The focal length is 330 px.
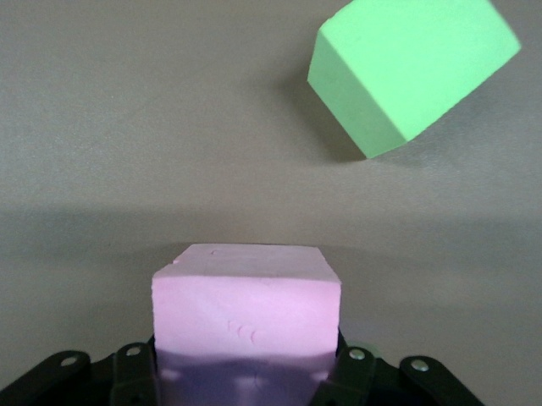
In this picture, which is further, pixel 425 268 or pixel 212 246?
pixel 425 268

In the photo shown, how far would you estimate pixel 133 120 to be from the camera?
18.7 cm

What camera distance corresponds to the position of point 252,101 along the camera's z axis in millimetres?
188

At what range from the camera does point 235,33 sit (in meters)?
0.185

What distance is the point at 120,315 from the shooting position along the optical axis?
0.631ft

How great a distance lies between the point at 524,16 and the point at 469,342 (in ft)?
0.638

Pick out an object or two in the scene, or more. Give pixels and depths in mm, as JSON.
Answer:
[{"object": "light pink block", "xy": [246, 305], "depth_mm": 106}, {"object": "green block", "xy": [406, 71], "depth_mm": 130}]

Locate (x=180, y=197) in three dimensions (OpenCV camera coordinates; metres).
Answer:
(-0.054, -0.005, 0.190)

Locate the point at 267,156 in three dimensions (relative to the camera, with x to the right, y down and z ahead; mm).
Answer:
(-4, -29, 189)

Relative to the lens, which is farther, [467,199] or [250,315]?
[467,199]

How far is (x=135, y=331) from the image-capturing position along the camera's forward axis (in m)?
0.193

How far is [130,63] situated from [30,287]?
5.60 inches

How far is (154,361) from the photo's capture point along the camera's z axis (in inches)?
4.56

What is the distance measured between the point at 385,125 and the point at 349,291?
10.2 cm

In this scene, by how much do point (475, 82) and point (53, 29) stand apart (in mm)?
216

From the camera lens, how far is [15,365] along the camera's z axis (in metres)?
0.193

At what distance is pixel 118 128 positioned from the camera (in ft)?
0.612
